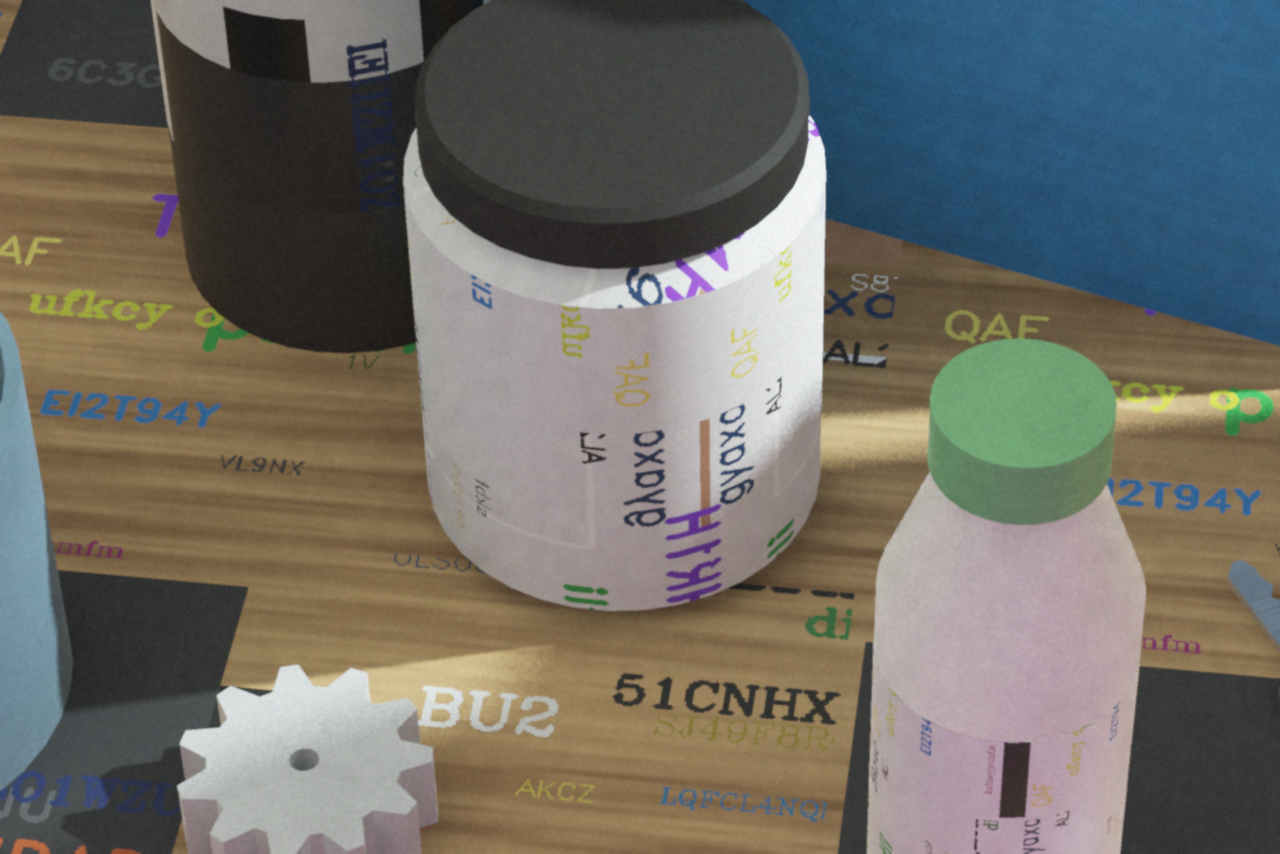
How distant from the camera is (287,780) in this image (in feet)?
2.428

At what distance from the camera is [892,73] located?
33.13 inches

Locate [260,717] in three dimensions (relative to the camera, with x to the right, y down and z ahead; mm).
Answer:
(-73, 56, 752)

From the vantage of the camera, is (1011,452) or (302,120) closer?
(1011,452)

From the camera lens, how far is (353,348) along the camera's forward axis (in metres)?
0.849

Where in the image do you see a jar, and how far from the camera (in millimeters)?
(618, 295), 729 millimeters

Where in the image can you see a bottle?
(1008, 620)

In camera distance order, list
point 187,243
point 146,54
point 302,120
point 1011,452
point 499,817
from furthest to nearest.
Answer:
point 146,54 > point 187,243 > point 302,120 > point 499,817 > point 1011,452

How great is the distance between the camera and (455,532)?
0.797 meters

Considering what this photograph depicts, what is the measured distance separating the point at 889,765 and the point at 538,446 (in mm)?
115

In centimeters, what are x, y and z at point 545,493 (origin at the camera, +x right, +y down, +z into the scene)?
(-1.8, 1.3, 76.7)

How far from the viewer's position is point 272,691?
2.561 ft

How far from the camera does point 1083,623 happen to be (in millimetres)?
645

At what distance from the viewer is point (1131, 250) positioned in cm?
84.6

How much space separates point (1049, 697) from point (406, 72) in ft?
0.733

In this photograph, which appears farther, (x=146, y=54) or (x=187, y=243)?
(x=146, y=54)

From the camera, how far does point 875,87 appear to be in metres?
0.846

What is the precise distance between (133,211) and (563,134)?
182 mm

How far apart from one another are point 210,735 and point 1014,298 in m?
0.215
